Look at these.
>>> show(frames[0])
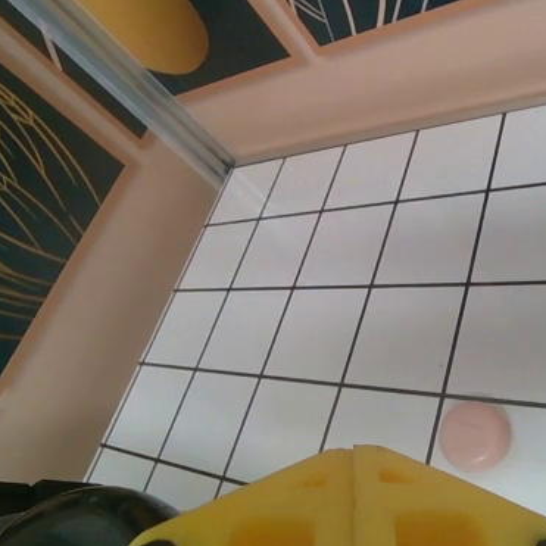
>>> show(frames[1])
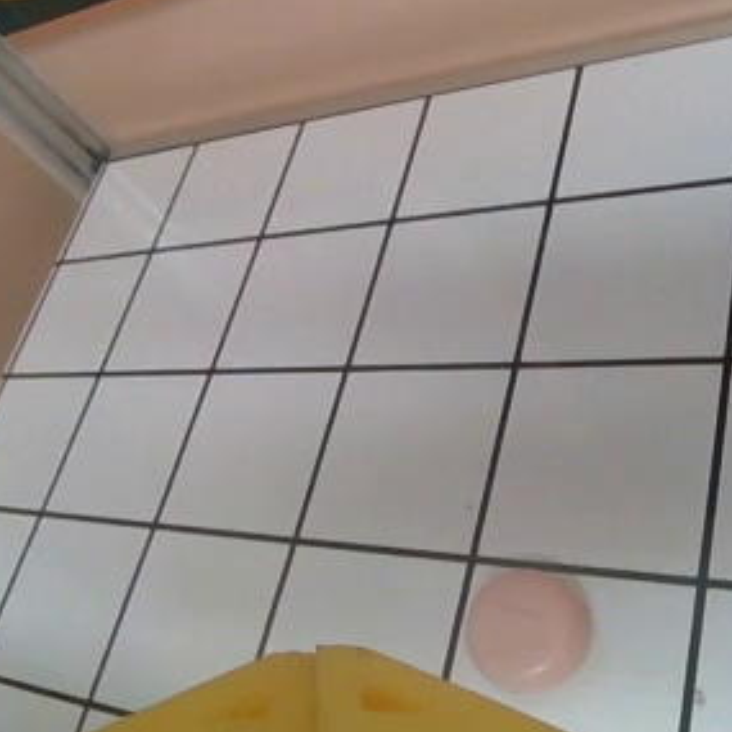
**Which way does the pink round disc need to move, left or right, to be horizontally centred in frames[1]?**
left

